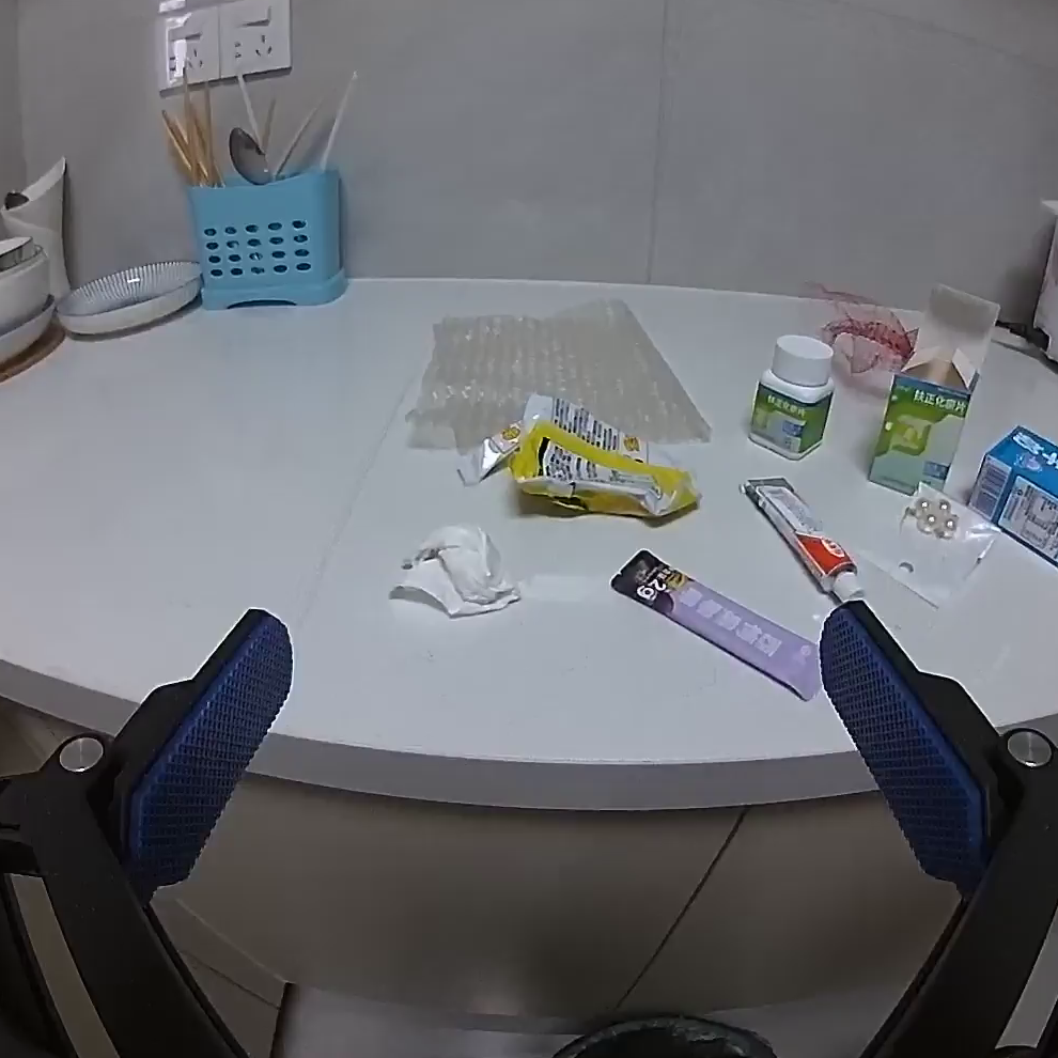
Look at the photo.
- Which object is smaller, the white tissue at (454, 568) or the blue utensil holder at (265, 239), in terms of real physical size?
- The white tissue.
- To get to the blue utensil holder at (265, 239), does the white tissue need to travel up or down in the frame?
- Up.
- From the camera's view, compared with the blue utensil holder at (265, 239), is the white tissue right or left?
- Right.
